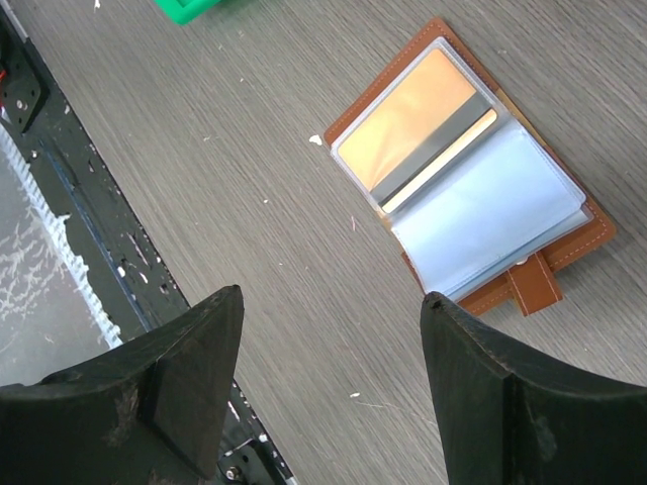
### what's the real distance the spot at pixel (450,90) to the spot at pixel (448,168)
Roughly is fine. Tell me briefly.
It's about 44 mm.

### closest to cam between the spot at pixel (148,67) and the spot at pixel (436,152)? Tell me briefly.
The spot at pixel (436,152), it seems.

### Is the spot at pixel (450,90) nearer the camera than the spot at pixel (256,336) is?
yes

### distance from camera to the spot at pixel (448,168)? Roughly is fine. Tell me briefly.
I'd estimate 249 mm.

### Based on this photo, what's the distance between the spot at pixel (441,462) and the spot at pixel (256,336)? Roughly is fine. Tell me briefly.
Approximately 166 mm.

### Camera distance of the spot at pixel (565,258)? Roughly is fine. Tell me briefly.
219 mm from the camera.

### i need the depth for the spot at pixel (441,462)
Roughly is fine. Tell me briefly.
Approximately 284 mm.

